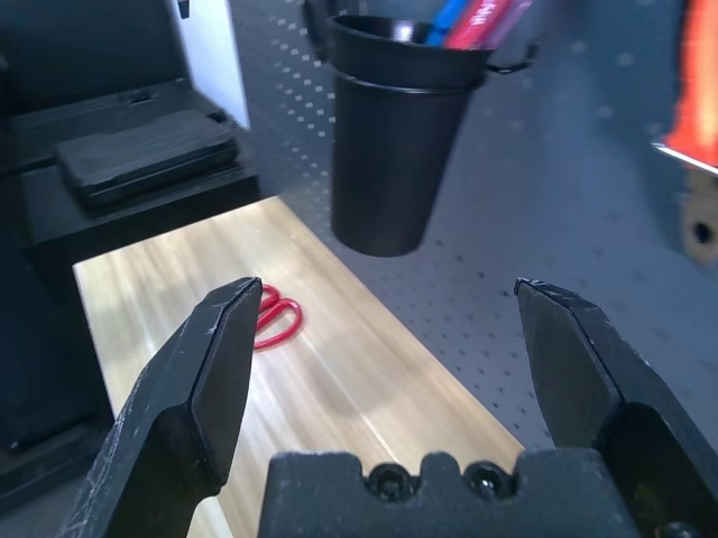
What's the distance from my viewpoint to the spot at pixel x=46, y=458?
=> approximately 900 millimetres
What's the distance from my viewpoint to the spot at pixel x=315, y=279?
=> approximately 544 millimetres
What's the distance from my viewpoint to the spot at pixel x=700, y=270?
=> approximately 211 millimetres
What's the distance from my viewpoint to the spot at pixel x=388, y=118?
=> approximately 211 millimetres
